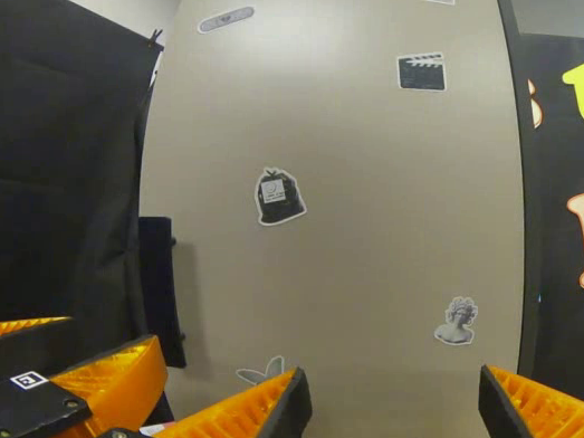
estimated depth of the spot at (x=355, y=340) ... 0.245 m
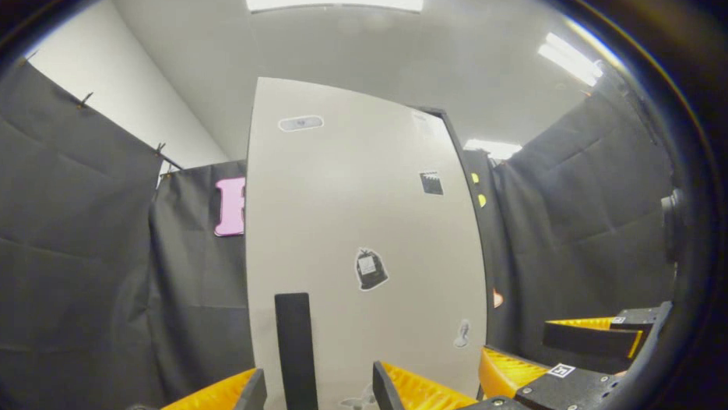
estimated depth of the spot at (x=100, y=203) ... 0.609 m
